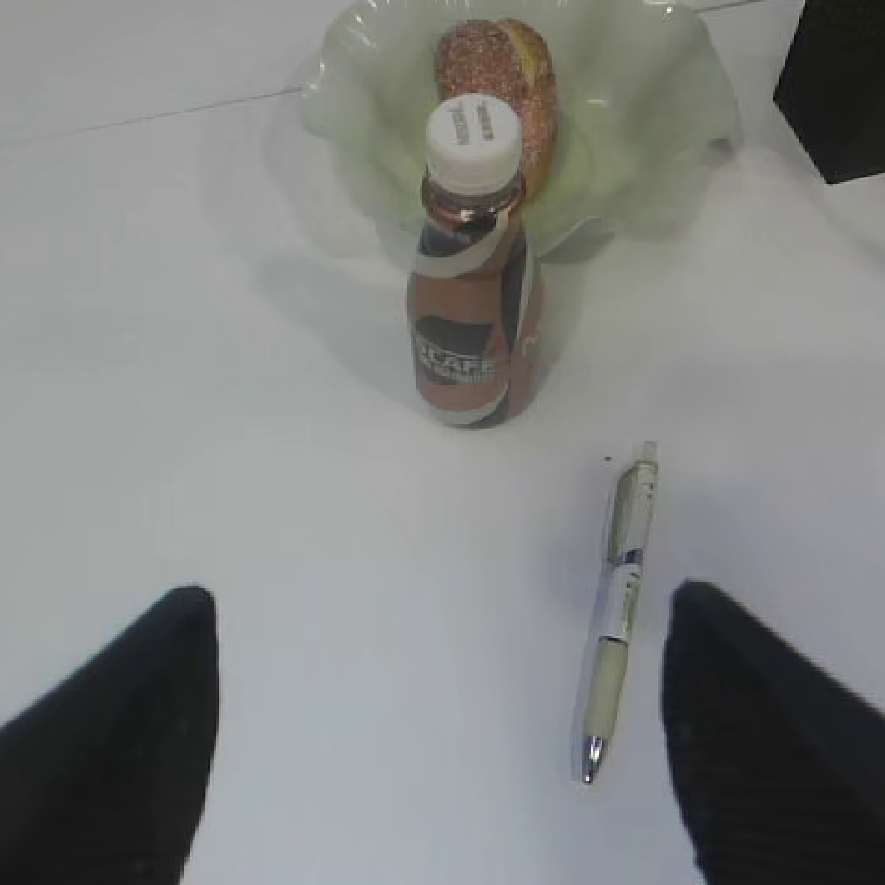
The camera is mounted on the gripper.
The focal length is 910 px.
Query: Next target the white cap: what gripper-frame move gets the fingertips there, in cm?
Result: right 1.3 centimeters, then up 5.0 centimeters, then forward 20.9 centimeters
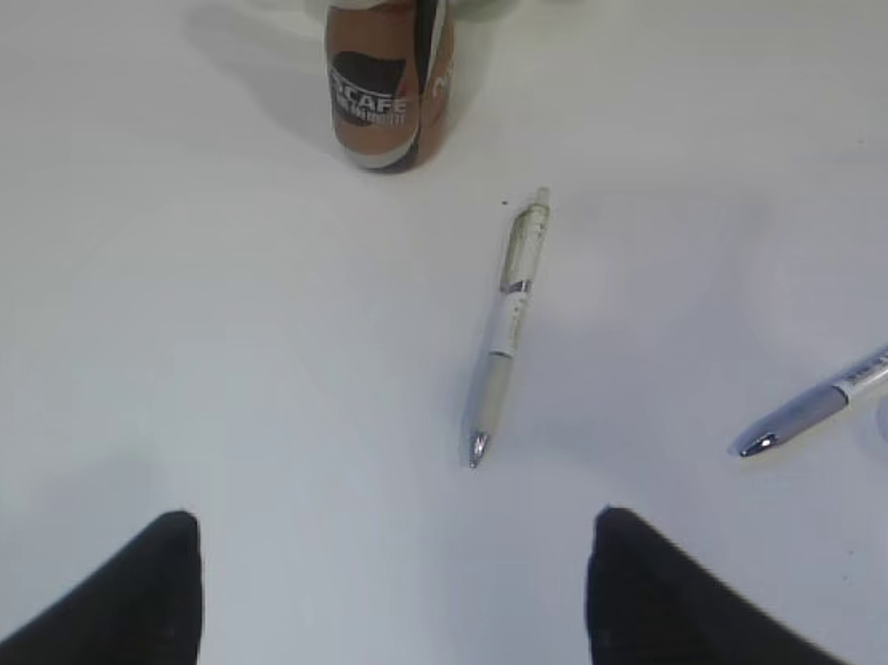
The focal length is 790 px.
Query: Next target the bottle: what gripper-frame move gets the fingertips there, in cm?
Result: left 0.1 centimeters, then up 7.5 centimeters, then forward 24.4 centimeters
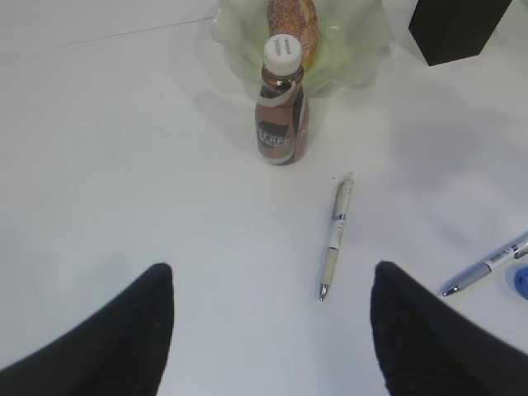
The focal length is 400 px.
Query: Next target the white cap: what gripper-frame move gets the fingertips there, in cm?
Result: right 1.2 centimeters, then up 5.5 centimeters, then forward 25.1 centimeters
